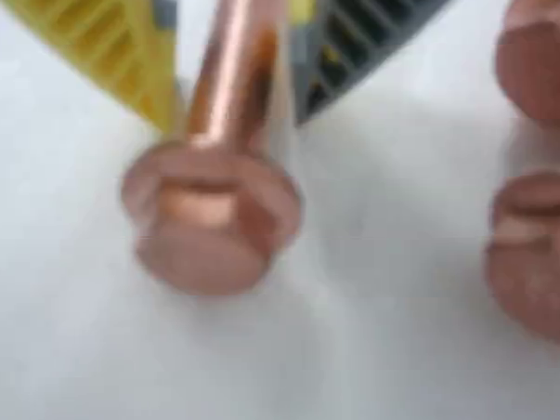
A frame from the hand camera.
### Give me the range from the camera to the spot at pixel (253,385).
158 mm.

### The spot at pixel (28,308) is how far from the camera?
138 mm.

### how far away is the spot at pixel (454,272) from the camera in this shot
141 mm.

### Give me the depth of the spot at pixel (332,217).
129 mm.

